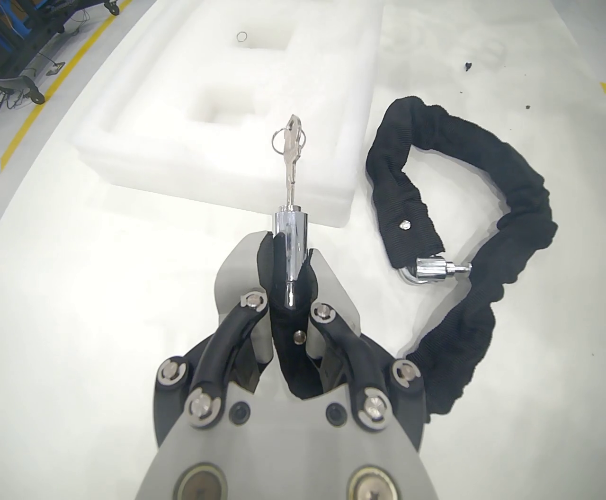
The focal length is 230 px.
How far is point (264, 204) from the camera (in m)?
0.157
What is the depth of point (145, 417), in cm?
12.7
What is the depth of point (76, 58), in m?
1.352
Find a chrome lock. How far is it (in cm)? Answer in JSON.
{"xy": [430, 270], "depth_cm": 13.6}
